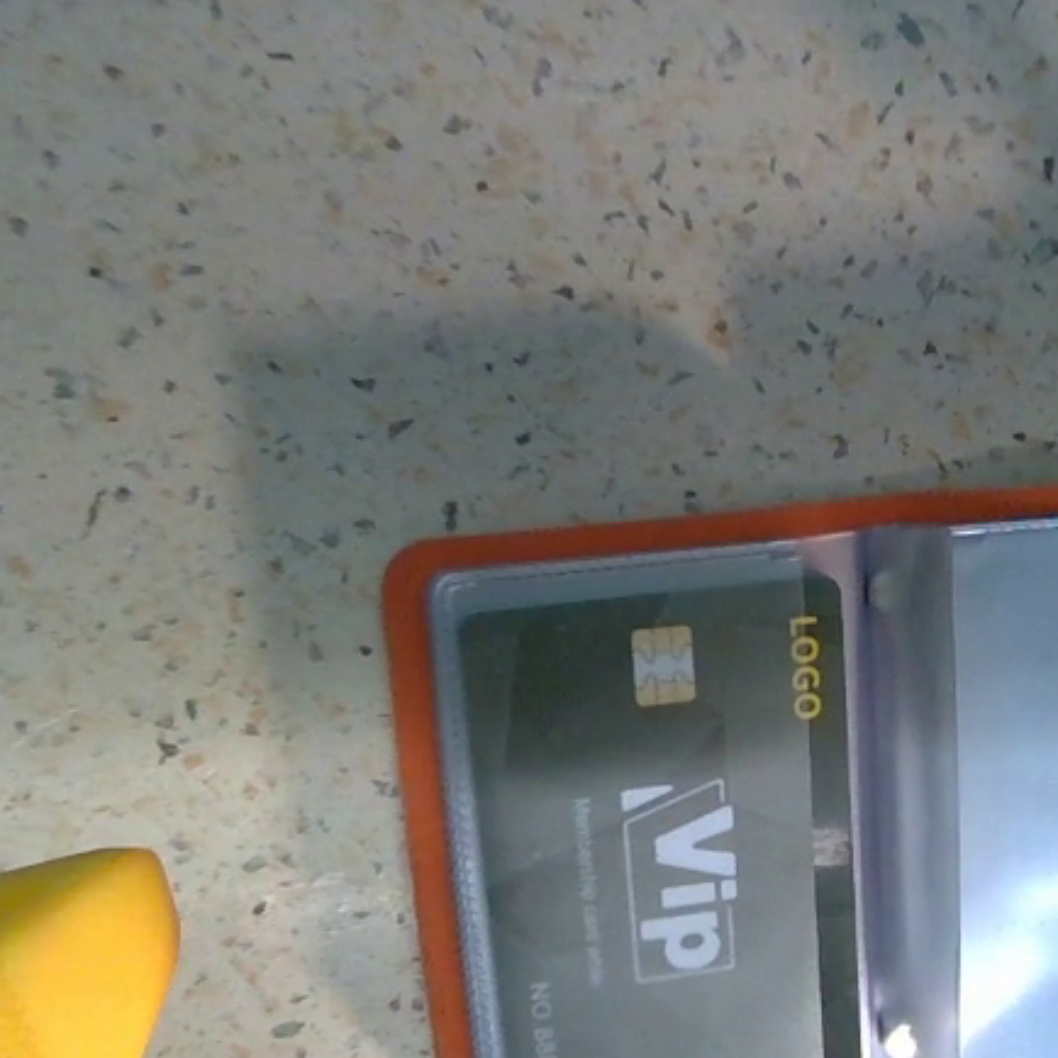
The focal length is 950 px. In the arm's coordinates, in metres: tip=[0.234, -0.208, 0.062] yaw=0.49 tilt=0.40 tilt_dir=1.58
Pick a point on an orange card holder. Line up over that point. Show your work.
Orange card holder: at (413, 778)
Where the gripper would land: (583, 766)
Gap right in the picture ≈ -0.024 m
Gap up in the picture ≈ -0.003 m
Picture right, in the arm's axes = (cos(yaw), sin(yaw)) = (cos(0.49), sin(0.49)) = (0.882, 0.471)
Picture up, in the arm's axes = (-sin(yaw), cos(yaw)) = (-0.471, 0.882)
Move = gap right × picture right + gap up × picture up = -0.024 × (0.882, 0.471) + (-0.003) × (-0.471, 0.882) = (-0.020, -0.014) m
Target = tip + move = (0.234, -0.208) + (-0.020, -0.014) = (0.214, -0.222) m
Distance to move = √((-0.020)² + (-0.014)²) = 0.024 m
Lined up before moving (within 0.02 m)? 0.024 ≥ 0.02, so no
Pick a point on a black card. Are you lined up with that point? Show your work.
Black card: at (649, 878)
Where the gripper would land: (583, 766)
Gap right in the picture ≈ 0.010 m
Gap up in the picture ≈ -0.018 m
Picture right, in the arm's axes = (cos(yaw), sin(yaw)) = (cos(0.49), sin(0.49)) = (0.882, 0.471)
Picture up, in the arm's axes = (-sin(yaw), cos(yaw)) = (-0.471, 0.882)
Move = gap right × picture right + gap up × picture up = 0.010 × (0.882, 0.471) + (-0.018) × (-0.471, 0.882) = (0.017, -0.011) m
Target = tip + move = (0.234, -0.208) + (0.017, -0.011) = (0.251, -0.219) m
Distance to move = √(0.017² + (-0.011)²) = 0.02025 m
Lined up (within 0.02 m)? 0.02025 ≥ 0.02, so no
